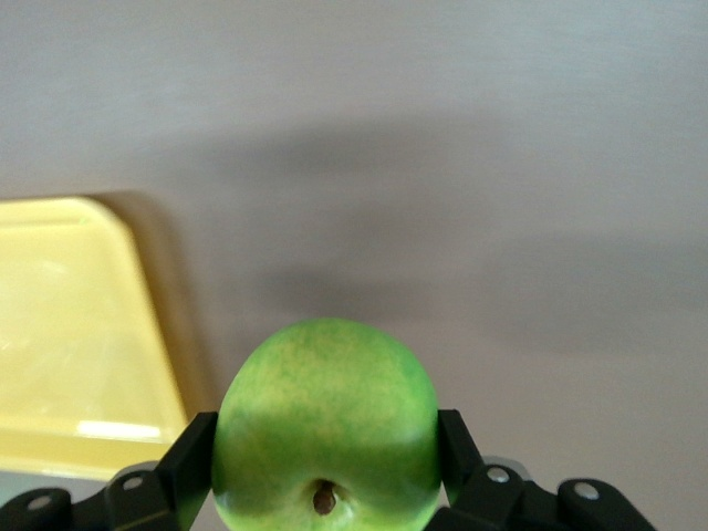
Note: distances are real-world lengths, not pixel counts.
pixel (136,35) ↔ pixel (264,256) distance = 16.4 centimeters.
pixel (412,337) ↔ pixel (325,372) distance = 18.4 centimeters.
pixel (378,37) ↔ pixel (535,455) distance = 31.7 centimeters.
